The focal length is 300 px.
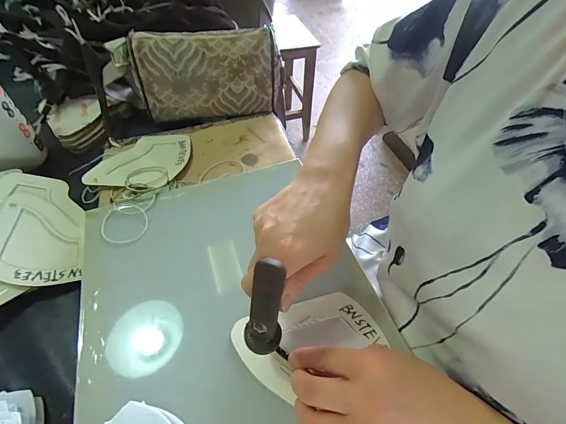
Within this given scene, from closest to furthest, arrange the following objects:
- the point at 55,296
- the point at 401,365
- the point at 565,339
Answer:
the point at 565,339, the point at 401,365, the point at 55,296

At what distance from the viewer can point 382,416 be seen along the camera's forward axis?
19.7cm

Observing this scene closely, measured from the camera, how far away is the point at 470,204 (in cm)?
20.5

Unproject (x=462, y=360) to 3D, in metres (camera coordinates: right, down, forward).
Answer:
(0.142, 0.117, 0.237)

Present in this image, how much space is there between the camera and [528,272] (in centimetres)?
18.5

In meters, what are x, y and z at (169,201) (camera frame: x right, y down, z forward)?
(-0.145, -0.013, 0.384)

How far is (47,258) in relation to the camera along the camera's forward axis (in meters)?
0.356

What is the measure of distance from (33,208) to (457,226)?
472 millimetres

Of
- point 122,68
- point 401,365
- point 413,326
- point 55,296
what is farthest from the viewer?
point 122,68

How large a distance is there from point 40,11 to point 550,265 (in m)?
0.826

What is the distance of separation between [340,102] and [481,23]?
13.9 centimetres

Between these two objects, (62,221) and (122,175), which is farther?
(122,175)

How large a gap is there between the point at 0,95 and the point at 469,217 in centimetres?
56.9

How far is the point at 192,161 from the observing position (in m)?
0.458

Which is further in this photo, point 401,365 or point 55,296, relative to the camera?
point 55,296

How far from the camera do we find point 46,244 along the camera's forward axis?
14.39 inches

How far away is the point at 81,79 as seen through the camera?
0.514 metres

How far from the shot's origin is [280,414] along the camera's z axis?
0.249 m

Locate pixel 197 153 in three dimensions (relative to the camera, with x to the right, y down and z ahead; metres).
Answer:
(-0.134, -0.091, 0.470)

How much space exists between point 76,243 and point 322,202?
32.8cm

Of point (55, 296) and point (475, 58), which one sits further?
point (55, 296)

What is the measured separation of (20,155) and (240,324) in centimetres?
43.3

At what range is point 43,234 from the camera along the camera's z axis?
0.372 m
